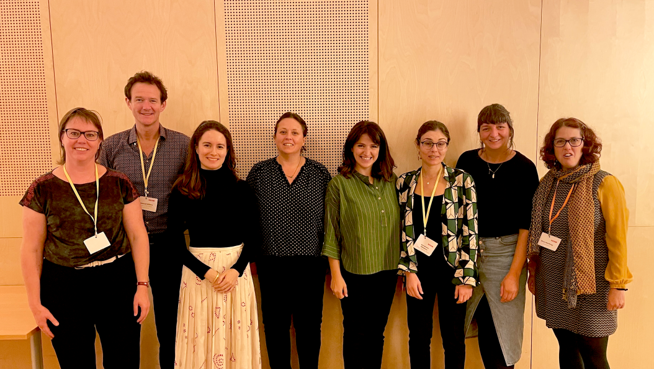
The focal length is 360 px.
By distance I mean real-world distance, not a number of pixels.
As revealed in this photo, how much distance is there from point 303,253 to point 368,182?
25.5 inches

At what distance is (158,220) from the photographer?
2426 millimetres

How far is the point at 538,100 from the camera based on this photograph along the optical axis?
2.92 metres

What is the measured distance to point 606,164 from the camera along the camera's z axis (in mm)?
2982

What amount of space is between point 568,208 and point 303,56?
2110mm

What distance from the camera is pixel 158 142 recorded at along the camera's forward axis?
2.48m

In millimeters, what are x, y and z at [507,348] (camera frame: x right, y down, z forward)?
(1234, 1115, 2451)

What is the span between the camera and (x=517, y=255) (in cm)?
239

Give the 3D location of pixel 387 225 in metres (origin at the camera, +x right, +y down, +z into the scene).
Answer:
(0.41, 0.28, 2.41)

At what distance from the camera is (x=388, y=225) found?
2408 mm

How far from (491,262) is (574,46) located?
1.91m

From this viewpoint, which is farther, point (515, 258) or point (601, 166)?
point (601, 166)

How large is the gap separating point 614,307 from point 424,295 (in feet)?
3.49

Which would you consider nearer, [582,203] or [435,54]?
[582,203]

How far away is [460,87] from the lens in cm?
290

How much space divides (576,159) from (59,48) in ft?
12.2

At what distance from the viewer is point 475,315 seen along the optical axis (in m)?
2.62

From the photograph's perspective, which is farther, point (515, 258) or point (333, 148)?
point (333, 148)

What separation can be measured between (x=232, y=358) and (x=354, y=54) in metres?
2.36

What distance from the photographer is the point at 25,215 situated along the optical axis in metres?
1.90

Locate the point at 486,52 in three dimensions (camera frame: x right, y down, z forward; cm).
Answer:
(128, -106, 288)
